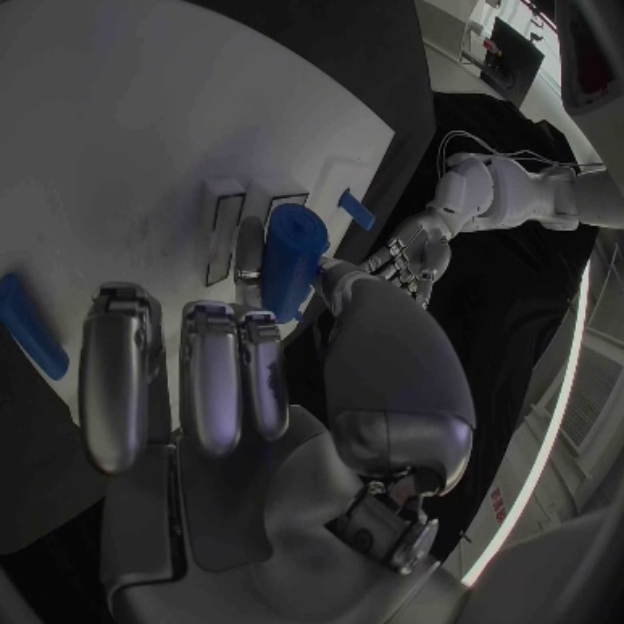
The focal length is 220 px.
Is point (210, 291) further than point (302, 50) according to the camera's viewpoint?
Yes

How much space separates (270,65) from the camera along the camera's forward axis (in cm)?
7.7

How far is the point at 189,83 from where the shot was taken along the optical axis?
0.182 ft

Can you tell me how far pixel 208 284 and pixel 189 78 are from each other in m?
0.099

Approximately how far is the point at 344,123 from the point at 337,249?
0.217 m

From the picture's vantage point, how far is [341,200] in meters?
0.231

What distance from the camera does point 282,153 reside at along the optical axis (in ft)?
0.407

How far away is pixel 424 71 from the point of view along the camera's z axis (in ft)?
0.710

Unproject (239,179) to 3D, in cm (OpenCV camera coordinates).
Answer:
(-4.0, -6.0, 10.9)

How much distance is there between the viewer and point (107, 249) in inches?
2.61

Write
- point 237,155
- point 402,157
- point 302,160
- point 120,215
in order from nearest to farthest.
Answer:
point 120,215 < point 237,155 < point 302,160 < point 402,157

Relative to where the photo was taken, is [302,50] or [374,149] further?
[374,149]

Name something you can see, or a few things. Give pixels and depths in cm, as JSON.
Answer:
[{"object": "board", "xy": [115, 120], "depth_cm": 4.2}]

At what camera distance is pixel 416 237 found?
328 millimetres

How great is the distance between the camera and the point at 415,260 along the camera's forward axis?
13.11 inches

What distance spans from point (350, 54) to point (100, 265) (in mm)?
186

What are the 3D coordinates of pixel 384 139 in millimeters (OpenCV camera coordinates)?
(101, -178, 243)

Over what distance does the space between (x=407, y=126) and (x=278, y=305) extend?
33.8 cm
